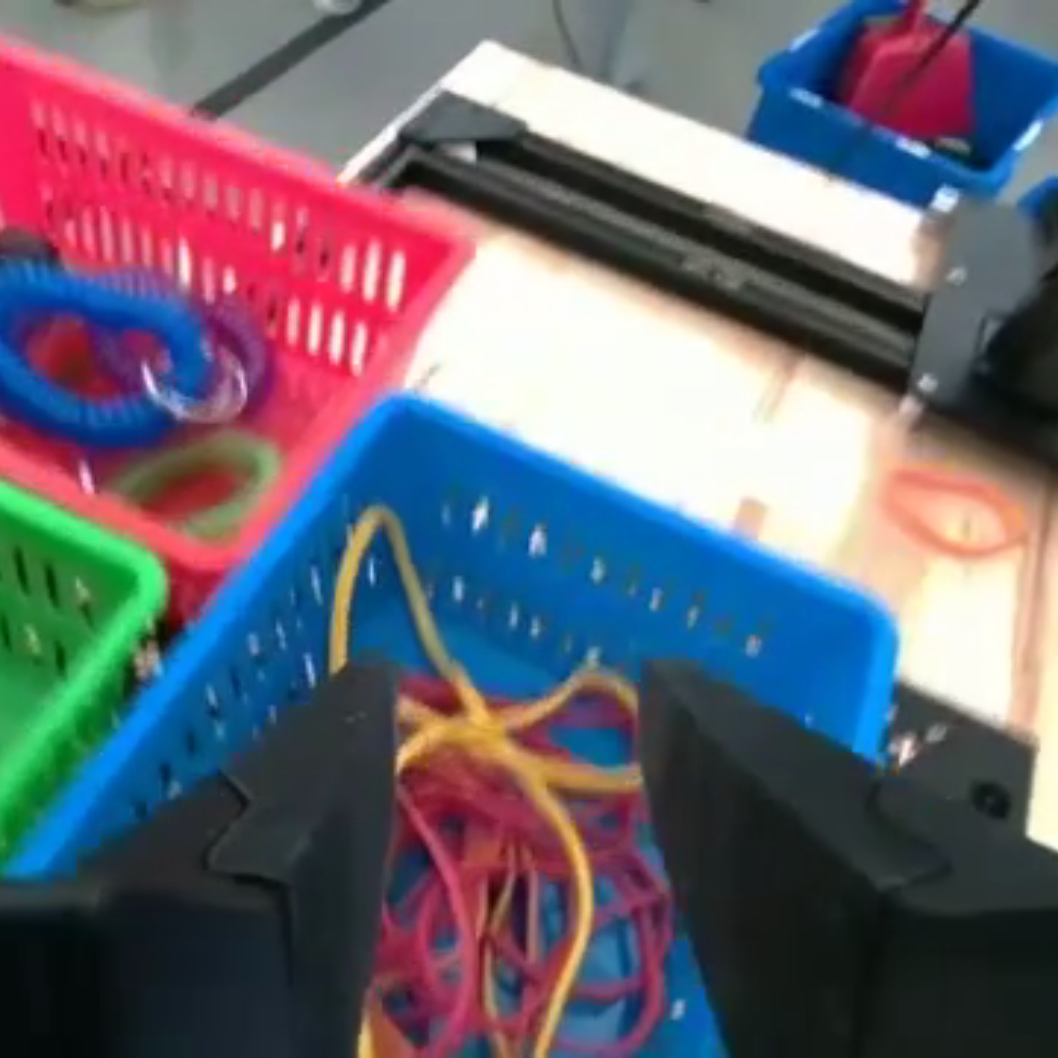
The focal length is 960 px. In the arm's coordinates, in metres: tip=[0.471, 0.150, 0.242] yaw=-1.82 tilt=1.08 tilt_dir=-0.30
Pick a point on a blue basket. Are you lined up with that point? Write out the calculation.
Blue basket: pixel (568, 574)
Spot straight below the gripper: (450, 950)
Offset right in the picture ≈ 0.025 m
Offset up in the picture ≈ 0.073 m
Picture right, in the arm's axes = (cos(yaw), sin(yaw)) = (cos(-1.82), sin(-1.82)) = (-0.247, -0.969)
Picture up, in the arm's axes = (-sin(yaw), cos(yaw)) = (0.969, -0.247)
Move = offset right × picture right + offset up × picture up = 0.025 × (-0.247, -0.969) + 0.073 × (0.969, -0.247) = (0.065, -0.042) m
Goal = tip + move = (0.471, 0.150) + (0.065, -0.042) = (0.536, 0.108) m
Length of the move = √(0.065² + (-0.042)²) = 0.077 m
Lined up (within 0.02 m)? 0.077 ≥ 0.02, so no
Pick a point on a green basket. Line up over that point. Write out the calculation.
Green basket: pixel (33, 592)
Spot straight below the gripper: (450, 950)
Offset right in the picture ≈ -0.083 m
Offset up in the picture ≈ 0.056 m
Picture right, in the arm's axes = (cos(yaw), sin(yaw)) = (cos(-1.82), sin(-1.82)) = (-0.247, -0.969)
Picture up, in the arm's axes = (-sin(yaw), cos(yaw)) = (0.969, -0.247)
Move = offset right × picture right + offset up × picture up = -0.083 × (-0.247, -0.969) + 0.056 × (0.969, -0.247) = (0.075, 0.067) m
Goal = tip + move = (0.471, 0.150) + (0.075, 0.067) = (0.546, 0.217) m
Length of the move = √(0.075² + 0.067²) = 0.101 m
Lined up before the move (within 0.02 m)? 0.101 ≥ 0.02, so no
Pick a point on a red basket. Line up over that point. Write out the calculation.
Red basket: pixel (7, 142)
Spot straight below the gripper: (450, 950)
Offset right in the picture ≈ -0.126 m
Offset up in the picture ≈ 0.199 m
Picture right, in the arm's axes = (cos(yaw), sin(yaw)) = (cos(-1.82), sin(-1.82)) = (-0.247, -0.969)
Picture up, in the arm's axes = (-sin(yaw), cos(yaw)) = (0.969, -0.247)
Move = offset right × picture right + offset up × picture up = -0.126 × (-0.247, -0.969) + 0.199 × (0.969, -0.247) = (0.224, 0.073) m
Goal = tip + move = (0.471, 0.150) + (0.224, 0.073) = (0.695, 0.223) m
Length of the move = √(0.224² + 0.073²) = 0.236 m
Lined up before the move (within 0.02 m)? 0.236 ≥ 0.02, so no
